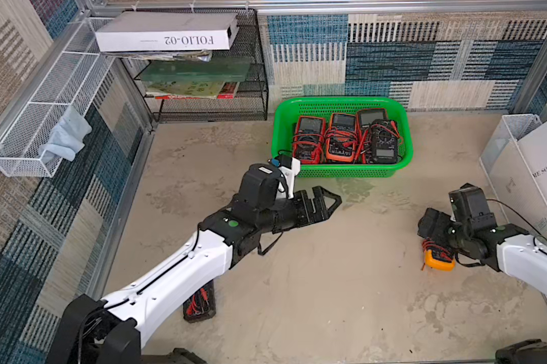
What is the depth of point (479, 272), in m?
0.911
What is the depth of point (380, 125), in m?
1.010
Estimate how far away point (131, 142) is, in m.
1.184
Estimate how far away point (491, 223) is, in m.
0.711
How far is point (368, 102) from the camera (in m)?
1.154
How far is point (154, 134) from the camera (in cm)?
121.6
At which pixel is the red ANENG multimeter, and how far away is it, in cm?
(368, 117), 108.5 cm
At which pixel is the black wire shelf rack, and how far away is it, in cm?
(254, 98), 103.4 cm
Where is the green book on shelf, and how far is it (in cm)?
(175, 77), 96.4 cm
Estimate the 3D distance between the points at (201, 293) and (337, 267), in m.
0.311
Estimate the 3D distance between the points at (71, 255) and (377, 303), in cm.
70.3
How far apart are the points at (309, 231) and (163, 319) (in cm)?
52.4
